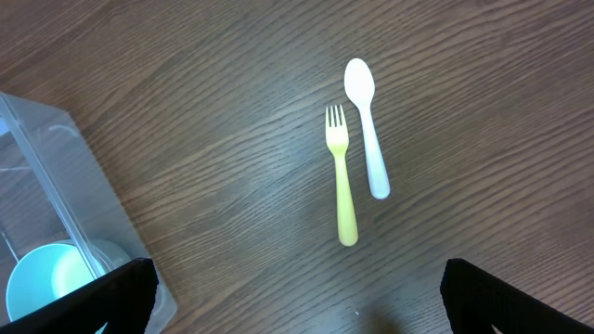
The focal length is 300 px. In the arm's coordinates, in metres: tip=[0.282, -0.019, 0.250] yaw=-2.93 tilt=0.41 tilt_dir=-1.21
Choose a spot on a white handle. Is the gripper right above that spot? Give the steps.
White handle: pixel (376, 167)
Going straight down, the gripper lands at: (309, 191)
Error right in the image ≈ 0.075 m
Error up in the image ≈ 0.029 m
Image right, in the arm's axes = (cos(yaw), sin(yaw)) = (cos(-2.93), sin(-2.93)) = (-0.978, -0.210)
Image up, in the arm's axes = (-sin(yaw), cos(yaw)) = (0.210, -0.978)
Move = error right × image right + error up × image up = 0.075 × (-0.978, -0.210) + 0.029 × (0.210, -0.978) = (-0.067, -0.044) m
New position = tip + move = (0.282, -0.019) + (-0.067, -0.044) = (0.215, -0.063) m
Length of the move = √((-0.067)² + (-0.044)²) = 0.080 m
Lined up (within 0.02 m)? 0.080 ≥ 0.02, so no
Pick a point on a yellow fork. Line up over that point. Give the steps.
Yellow fork: pixel (337, 133)
Going straight down, the gripper lands at: (309, 191)
Error right in the image ≈ 0.031 m
Error up in the image ≈ 0.067 m
Image right, in the arm's axes = (cos(yaw), sin(yaw)) = (cos(-2.93), sin(-2.93)) = (-0.978, -0.210)
Image up, in the arm's axes = (-sin(yaw), cos(yaw)) = (0.210, -0.978)
Move = error right × image right + error up × image up = 0.031 × (-0.978, -0.210) + 0.067 × (0.210, -0.978) = (-0.016, -0.072) m
New position = tip + move = (0.282, -0.019) + (-0.016, -0.072) = (0.266, -0.091) m
Length of the move = √((-0.016)² + (-0.072)²) = 0.074 m
Lined up before the move (within 0.02 m)? 0.074 ≥ 0.02, so no
